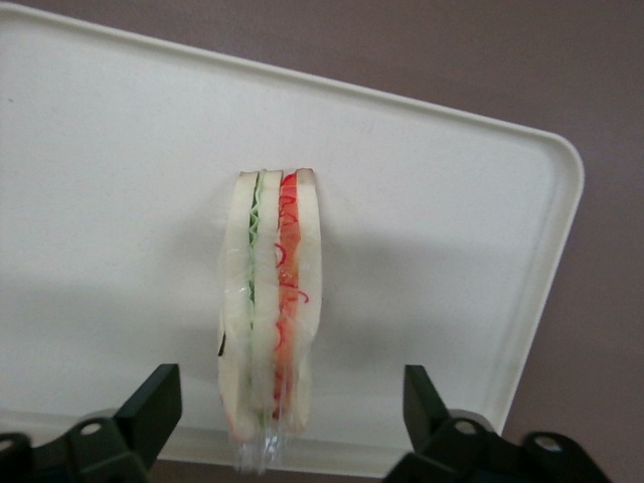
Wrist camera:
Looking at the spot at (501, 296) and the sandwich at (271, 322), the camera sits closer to the sandwich at (271, 322).
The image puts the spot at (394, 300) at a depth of 27cm.
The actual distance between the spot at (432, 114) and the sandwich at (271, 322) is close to 16cm.
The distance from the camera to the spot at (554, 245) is 28cm.
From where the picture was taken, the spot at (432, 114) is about 25cm away.
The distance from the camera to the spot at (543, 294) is 28cm.
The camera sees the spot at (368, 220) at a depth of 26cm.
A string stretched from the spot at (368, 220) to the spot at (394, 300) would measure 6cm.
